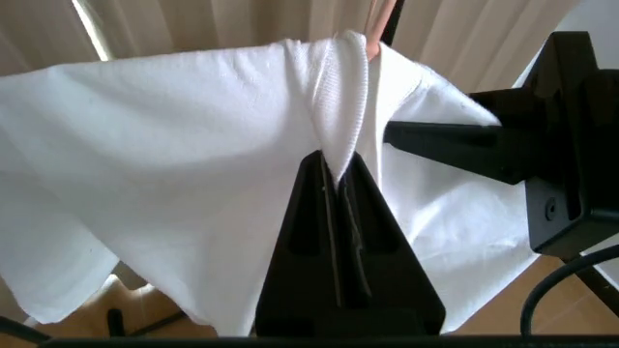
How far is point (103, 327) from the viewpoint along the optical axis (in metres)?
1.064

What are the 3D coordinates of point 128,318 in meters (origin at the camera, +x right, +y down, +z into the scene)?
(-0.623, 0.520, 1.085)

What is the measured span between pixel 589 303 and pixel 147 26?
1.696m

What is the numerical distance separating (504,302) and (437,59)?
3.095 ft

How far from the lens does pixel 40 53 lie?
494mm

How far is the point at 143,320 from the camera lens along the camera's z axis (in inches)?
42.63

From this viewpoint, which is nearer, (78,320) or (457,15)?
(457,15)

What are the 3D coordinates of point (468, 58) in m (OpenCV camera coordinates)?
(0.533, -0.368, 1.024)

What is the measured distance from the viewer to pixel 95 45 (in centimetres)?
52.2

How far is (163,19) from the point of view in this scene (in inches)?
21.45

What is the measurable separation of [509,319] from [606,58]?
0.944m

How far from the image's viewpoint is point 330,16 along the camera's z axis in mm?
682

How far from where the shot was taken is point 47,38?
48.3 cm

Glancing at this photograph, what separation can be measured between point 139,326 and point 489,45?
4.950 ft

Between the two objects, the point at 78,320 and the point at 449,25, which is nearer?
the point at 449,25

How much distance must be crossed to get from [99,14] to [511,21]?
1095 mm

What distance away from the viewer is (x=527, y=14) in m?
0.973

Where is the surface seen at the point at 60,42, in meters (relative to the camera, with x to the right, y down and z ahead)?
(-0.389, -0.203, 0.495)

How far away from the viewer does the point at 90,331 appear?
105.0 centimetres

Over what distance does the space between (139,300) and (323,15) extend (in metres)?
1.125
